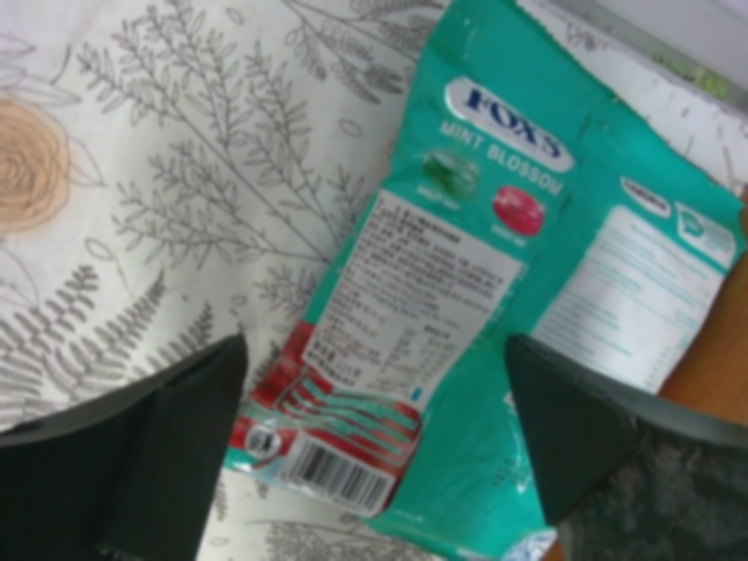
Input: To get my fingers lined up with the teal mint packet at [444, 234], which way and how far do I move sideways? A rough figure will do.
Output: right by 2 cm
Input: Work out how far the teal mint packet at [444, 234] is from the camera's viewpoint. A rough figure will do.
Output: 14 cm
